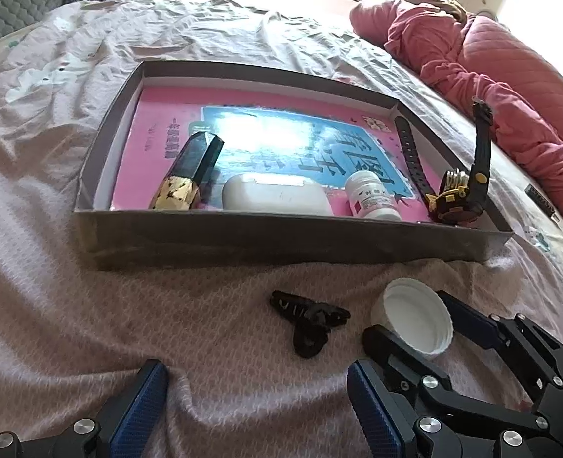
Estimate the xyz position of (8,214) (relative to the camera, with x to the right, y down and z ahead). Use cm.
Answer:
(-16.4, -1.8, 13.0)

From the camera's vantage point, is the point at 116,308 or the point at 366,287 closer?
the point at 116,308

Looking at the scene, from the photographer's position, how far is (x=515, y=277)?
0.221 meters

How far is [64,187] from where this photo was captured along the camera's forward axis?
0.520 ft

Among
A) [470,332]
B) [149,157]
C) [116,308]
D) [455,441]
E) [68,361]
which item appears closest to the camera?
[455,441]

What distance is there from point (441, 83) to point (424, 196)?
69.8cm

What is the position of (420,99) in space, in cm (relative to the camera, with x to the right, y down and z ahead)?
(28.9, -28.2, 55.3)

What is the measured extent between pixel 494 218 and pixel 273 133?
0.681 ft

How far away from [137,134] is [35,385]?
0.183 m

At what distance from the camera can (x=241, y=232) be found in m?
0.137

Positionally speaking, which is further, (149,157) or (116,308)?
(149,157)

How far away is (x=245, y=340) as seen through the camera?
12.8 cm

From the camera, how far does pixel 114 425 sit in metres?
0.061

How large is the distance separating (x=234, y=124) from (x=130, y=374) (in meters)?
0.206

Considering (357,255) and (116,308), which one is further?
(357,255)

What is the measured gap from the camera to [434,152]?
11.78 inches

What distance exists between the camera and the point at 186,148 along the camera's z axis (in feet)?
0.549

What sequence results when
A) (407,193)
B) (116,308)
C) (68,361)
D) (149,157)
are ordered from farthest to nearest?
(407,193) → (149,157) → (116,308) → (68,361)

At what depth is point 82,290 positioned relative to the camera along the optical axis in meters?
0.113

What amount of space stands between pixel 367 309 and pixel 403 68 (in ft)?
2.893

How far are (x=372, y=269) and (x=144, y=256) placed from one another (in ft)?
0.423

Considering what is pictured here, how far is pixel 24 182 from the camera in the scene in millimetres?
155

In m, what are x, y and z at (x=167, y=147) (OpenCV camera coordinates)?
(-0.079, -0.061, 0.201)
